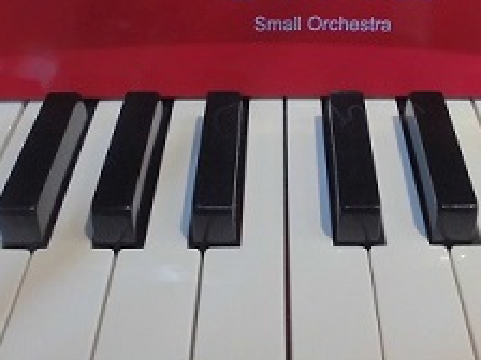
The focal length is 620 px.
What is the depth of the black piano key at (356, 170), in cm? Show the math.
Opposite edges: (345, 92), (358, 246)
True size ≈ 5.1 cm
Apparent size = √((358 − 345)² + (246 − 92)²) = 155 px
Depth = focal length × true size / apparent size = 620 × 5.1 / 155 = 20.4 cm
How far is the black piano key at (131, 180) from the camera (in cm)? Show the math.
Opposite edges: (139, 93), (111, 248)
True size ≈ 5.1 cm
Apparent size = √((139 − 111)² + (248 − 93)²) = 158 px
Depth = focal length × true size / apparent size = 620 × 5.1 / 158 = 20.0 cm
